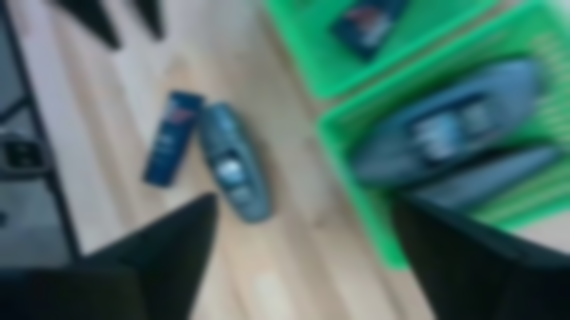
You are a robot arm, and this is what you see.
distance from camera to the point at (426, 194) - 18.9 cm
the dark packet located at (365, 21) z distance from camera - 23.4 cm
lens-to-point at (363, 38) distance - 23.7 cm
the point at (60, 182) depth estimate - 36.7 cm
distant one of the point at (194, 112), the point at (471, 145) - The point at (194, 112)
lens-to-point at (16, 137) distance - 34.5 cm
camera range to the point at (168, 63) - 31.8 cm
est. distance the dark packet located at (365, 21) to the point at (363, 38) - 1.3 cm
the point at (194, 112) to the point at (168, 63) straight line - 7.2 cm
